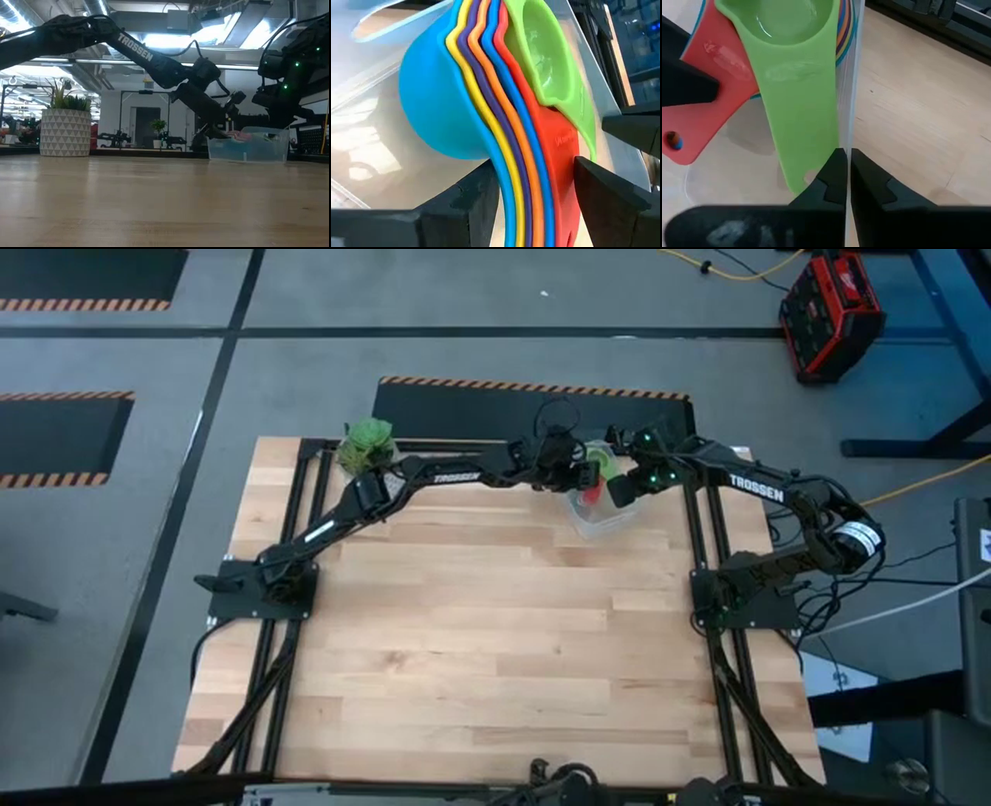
Teleop here — fingers closer to the stacked handles at [533, 185] or the measuring cups at [499, 89]? Answer in JSON. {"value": "stacked handles"}
